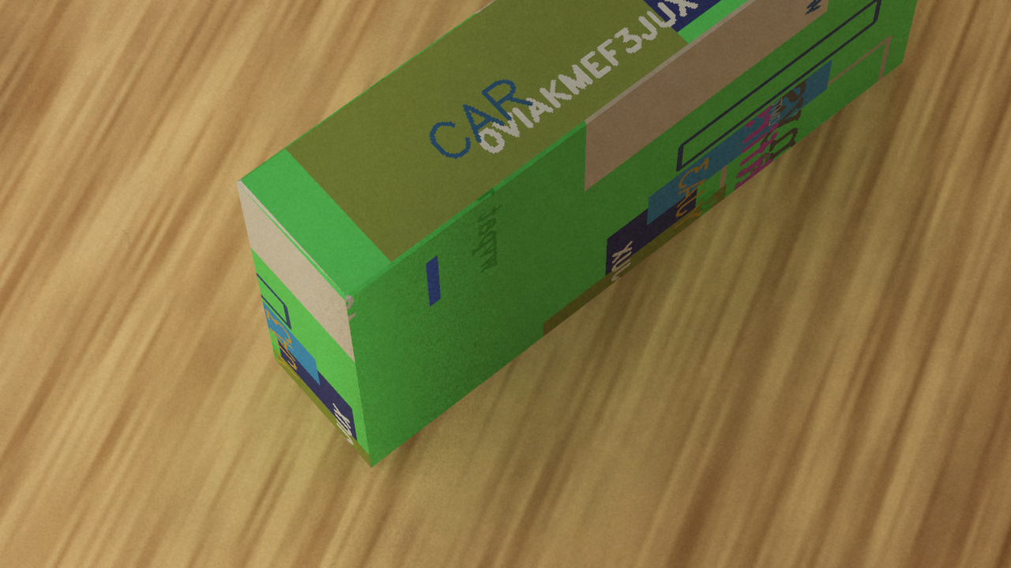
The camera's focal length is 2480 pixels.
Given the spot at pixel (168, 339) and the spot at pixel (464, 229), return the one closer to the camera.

spot at pixel (464, 229)

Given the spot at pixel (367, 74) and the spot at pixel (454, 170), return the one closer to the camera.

spot at pixel (454, 170)

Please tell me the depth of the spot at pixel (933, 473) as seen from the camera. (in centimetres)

64.1

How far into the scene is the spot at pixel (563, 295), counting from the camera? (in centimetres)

64.8

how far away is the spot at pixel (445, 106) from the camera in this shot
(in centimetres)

58.1

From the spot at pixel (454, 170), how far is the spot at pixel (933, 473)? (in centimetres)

15.9

